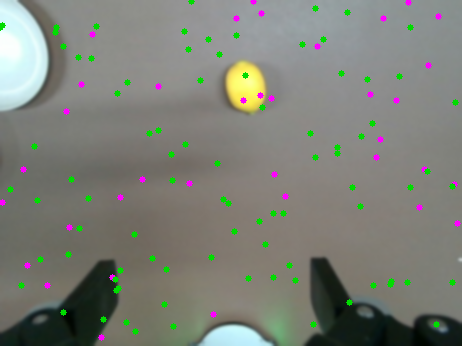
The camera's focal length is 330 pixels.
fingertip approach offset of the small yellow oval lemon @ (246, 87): 14 inches
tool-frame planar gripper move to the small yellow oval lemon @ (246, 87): right 1 inch, up 4 inches
